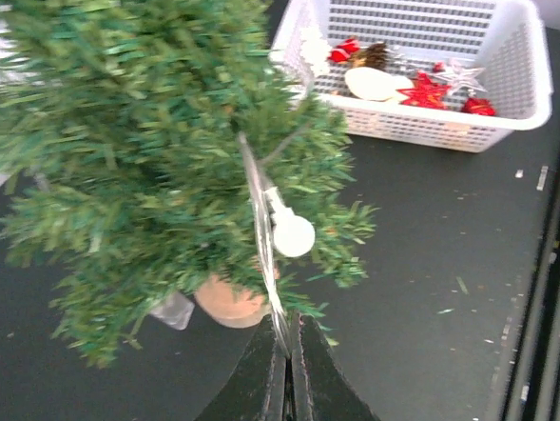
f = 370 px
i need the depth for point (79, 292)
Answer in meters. 0.251 m
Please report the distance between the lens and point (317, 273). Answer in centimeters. 46.0 cm
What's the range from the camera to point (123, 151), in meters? 0.185 m
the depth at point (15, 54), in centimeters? 14.8 cm
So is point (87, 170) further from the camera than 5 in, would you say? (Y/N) Y
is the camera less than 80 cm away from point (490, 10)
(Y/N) Y
